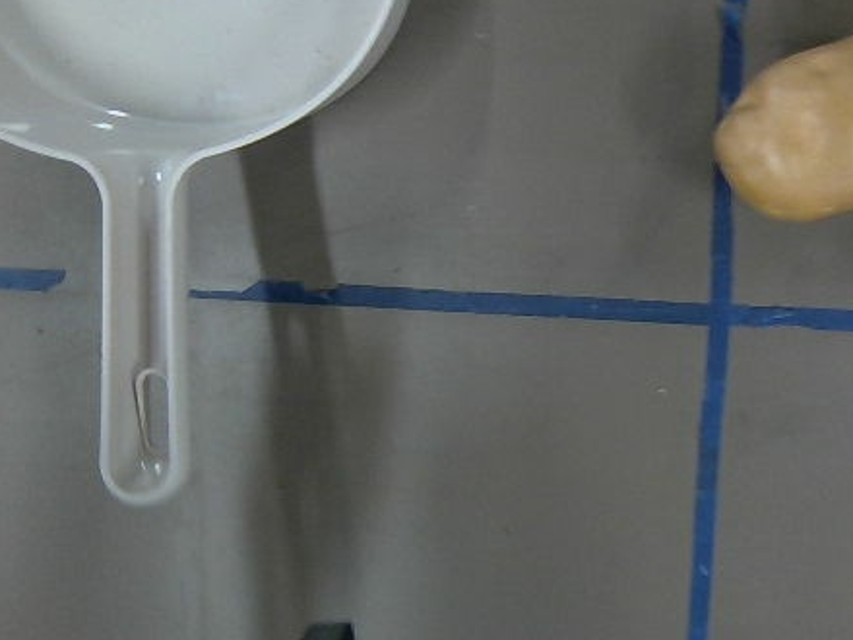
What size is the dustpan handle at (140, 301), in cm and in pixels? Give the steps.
Real span ≈ 12.7 cm
Endpoints: (137, 163), (146, 502)
Span in the image = √((146 - 137)² + (502 - 163)²) = 339 px
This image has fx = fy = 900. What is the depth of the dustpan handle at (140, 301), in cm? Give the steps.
Distance from the camera = focal length · real span / span in the image = 900 · 12.7 / 339 = 33.7 cm
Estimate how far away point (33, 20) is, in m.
0.395
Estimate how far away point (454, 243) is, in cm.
40.7
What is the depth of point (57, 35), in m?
0.396
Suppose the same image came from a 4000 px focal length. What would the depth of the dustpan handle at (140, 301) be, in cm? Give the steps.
Distance from the camera = focal length · real span / span in the image = 4000 · 12.7 / 339 = 149.9 cm
